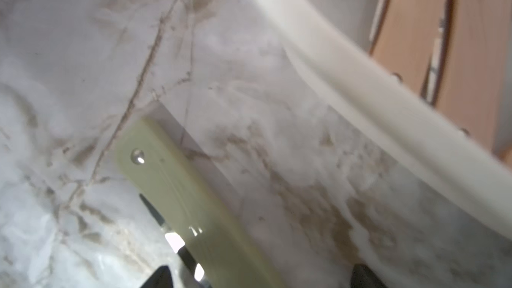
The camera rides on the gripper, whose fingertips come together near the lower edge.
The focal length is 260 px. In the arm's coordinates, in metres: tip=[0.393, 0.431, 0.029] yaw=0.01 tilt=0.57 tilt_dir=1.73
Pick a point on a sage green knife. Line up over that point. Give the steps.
Sage green knife: at (208, 243)
Spot straight below the gripper: (264, 279)
Offset right in the picture ≈ -0.020 m
Offset up in the picture ≈ 0.012 m
Picture right, in the arm's axes = (cos(yaw), sin(yaw)) = (cos(0.01), sin(0.01)) = (1.000, 0.010)
Picture up, in the arm's axes = (-sin(yaw), cos(yaw)) = (-0.010, 1.000)
Move = offset right * picture right + offset up * picture up = -0.020 * (1.000, 0.010) + 0.012 * (-0.010, 1.000) = (-0.020, 0.012) m
Target = tip + move = (0.393, 0.431) + (-0.020, 0.012) = (0.373, 0.443) m
Distance to move = sqrt((-0.020)^2 + 0.012^2) = 0.023 m
Lined up before moving (within 0.02 m)? 0.023 >= 0.02, so no
